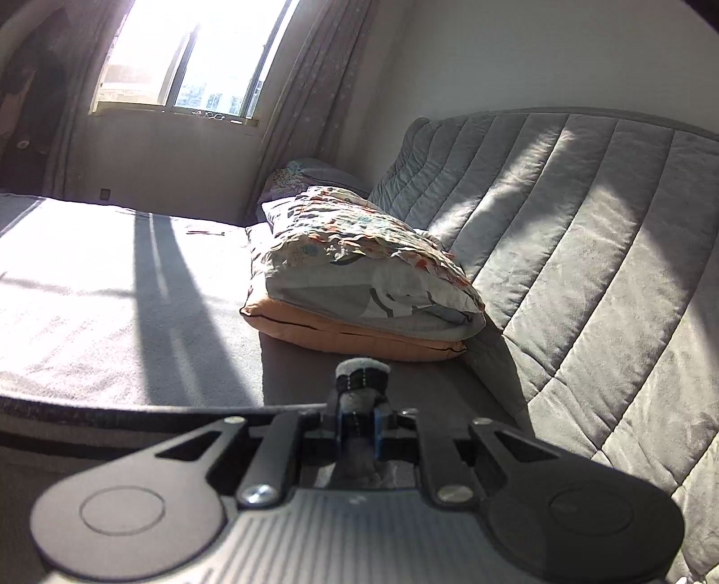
The spot at pixel (334, 121) or the spot at pixel (441, 385), which one's closer?
Answer:
spot at pixel (441, 385)
The spot at pixel (494, 404) — depth, in cm? Number only.
Answer:
53.9
Where along the depth axis is the spot at pixel (549, 197), counting from the camera, in cm? Number only.
Answer:
57.2
I'd like the distance from the camera to the spot at pixel (321, 554). (Unit: cm) Number only.
Answer:
4.2
Give me the direct distance from the spot at pixel (289, 91) to the spot at pixel (494, 404). (Unit: cm) Number only.
Answer:
208.0
Please give distance of the spot at pixel (549, 197) from the spot at pixel (321, 554). (Unit: cm) Number only.
Answer:
71.8
